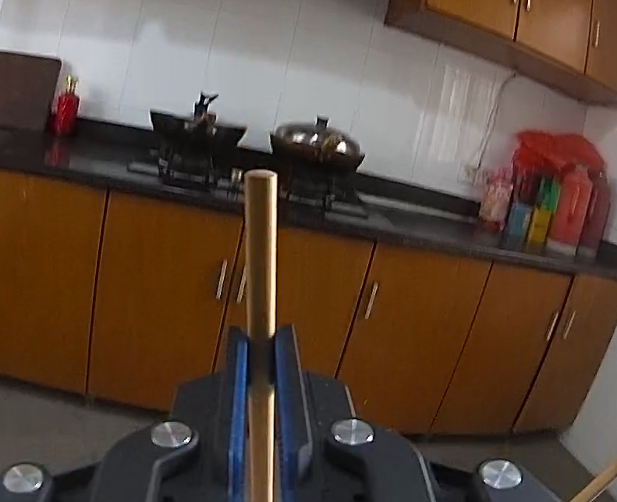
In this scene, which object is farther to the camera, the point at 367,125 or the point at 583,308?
the point at 367,125

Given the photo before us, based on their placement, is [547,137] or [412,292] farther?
[547,137]

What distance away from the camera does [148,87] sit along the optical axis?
1647 mm

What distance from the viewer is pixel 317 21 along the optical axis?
1696 millimetres

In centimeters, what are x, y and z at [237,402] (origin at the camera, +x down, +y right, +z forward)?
(3.0, -1.4, 9.2)

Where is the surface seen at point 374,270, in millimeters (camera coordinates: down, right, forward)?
(57, 193, 1385)

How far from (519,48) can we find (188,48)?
1.241 meters

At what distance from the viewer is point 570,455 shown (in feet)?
5.592

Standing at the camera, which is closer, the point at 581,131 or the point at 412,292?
the point at 412,292

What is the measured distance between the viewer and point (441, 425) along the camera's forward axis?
1.614 m

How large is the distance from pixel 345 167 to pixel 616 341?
132.6cm

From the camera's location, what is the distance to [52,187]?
3.775 ft

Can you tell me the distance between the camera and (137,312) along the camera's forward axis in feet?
4.248

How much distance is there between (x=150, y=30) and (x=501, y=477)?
6.085 ft

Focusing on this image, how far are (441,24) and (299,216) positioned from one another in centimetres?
91.0

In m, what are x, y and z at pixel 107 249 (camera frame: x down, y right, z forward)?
(0.000, -0.546, 1.227)

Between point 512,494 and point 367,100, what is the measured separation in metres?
1.865

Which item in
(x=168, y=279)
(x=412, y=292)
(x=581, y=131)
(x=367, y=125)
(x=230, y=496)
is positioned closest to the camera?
(x=230, y=496)

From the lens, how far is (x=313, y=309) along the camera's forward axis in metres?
1.386

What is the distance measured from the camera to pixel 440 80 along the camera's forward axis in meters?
1.842

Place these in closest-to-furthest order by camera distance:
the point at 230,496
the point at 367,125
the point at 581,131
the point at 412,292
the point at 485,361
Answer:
the point at 230,496
the point at 412,292
the point at 485,361
the point at 367,125
the point at 581,131

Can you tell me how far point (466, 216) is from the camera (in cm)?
199.7

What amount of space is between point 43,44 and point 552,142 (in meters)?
2.142
